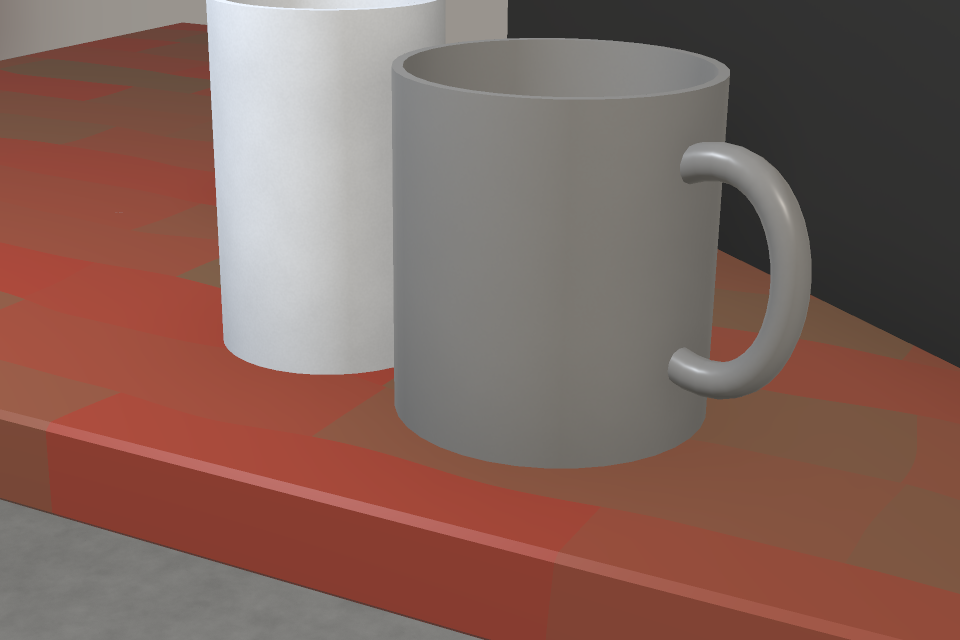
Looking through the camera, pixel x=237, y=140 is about 43.4 cm away.
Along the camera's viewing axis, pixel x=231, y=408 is 42.4 cm out.
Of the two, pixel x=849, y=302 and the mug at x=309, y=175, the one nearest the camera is the mug at x=309, y=175.
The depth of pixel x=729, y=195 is 56.4 cm.
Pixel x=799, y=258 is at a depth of 35.7 cm.
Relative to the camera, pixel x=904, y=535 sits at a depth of 35.7 cm.
